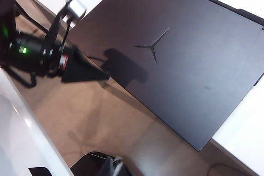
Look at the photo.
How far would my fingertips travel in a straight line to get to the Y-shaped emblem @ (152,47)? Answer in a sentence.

The gap from the gripper tips to the Y-shaped emblem @ (152,47) is around 32.1 centimeters.

